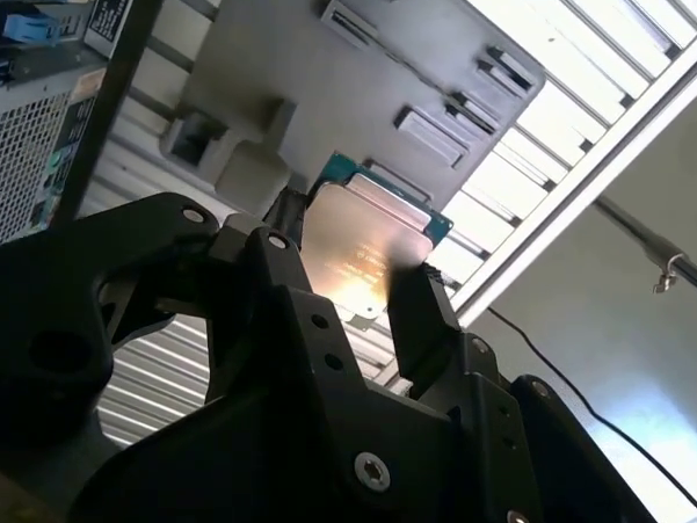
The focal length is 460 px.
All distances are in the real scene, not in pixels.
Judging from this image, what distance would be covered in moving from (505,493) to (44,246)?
8.4 centimetres

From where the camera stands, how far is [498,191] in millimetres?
384

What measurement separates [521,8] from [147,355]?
446 millimetres

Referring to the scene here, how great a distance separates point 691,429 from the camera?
1863mm

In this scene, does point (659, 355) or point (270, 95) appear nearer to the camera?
point (270, 95)

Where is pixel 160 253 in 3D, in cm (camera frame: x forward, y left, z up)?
(8.8, 3.7, 0.2)

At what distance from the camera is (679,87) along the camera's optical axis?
345 millimetres

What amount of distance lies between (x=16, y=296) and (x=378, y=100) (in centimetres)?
30.6

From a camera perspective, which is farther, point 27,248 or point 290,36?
point 290,36

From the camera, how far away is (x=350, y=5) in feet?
0.995

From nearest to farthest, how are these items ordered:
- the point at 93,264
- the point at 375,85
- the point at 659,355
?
the point at 93,264
the point at 375,85
the point at 659,355

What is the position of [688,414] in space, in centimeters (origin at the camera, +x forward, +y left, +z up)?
(181.1, -134.5, -60.6)

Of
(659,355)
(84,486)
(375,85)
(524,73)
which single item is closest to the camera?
(84,486)

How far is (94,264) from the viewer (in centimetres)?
7.7

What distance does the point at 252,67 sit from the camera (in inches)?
12.70

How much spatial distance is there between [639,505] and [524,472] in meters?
0.030

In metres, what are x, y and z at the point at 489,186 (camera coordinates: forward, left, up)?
(0.381, -0.117, 0.062)

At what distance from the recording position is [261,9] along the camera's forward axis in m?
0.305

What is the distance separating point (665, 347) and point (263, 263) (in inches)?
75.77

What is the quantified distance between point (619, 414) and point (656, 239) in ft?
5.102

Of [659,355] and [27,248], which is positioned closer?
[27,248]

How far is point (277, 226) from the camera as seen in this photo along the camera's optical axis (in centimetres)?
12.9

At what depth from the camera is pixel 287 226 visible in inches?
5.07
